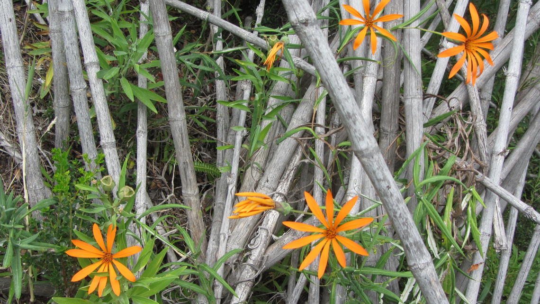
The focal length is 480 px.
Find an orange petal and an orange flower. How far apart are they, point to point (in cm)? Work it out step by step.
Orange petal: at (303, 242), depth: about 47.8 cm
Orange flower: at (327, 233), depth: about 50.4 cm
Gap across the image: about 2.8 cm
Depth gap = 50.4 - 47.8 = 2.6 cm
Straight-line distance = sqrt(gap across the image^2 + depth gap^2) = sqrt(2.8^2 + 2.6^2) = 3.8 cm
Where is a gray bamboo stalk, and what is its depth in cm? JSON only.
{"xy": [274, 170], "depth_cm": 70.9}
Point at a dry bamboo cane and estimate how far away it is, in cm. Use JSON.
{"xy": [264, 235], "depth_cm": 69.0}
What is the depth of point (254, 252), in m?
0.68
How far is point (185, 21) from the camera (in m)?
0.87
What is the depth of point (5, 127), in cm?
73.1
